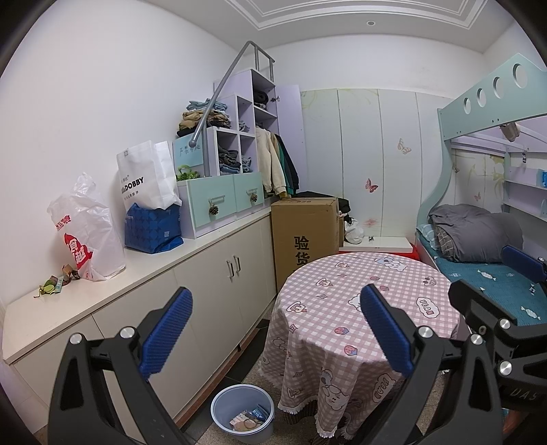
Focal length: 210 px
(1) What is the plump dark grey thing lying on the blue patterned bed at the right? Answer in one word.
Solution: Pillow
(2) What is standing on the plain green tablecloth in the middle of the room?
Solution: The tablecloth is checked, not plain green
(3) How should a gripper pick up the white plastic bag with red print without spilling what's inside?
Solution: Lift it gently by the top
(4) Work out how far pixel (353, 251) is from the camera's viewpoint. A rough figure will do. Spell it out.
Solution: One thousand six hundred eighty-eight millimetres.
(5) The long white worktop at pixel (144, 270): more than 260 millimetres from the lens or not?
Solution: Yes.
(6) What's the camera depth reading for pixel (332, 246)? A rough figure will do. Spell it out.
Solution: One thousand three hundred eighty-two millimetres.
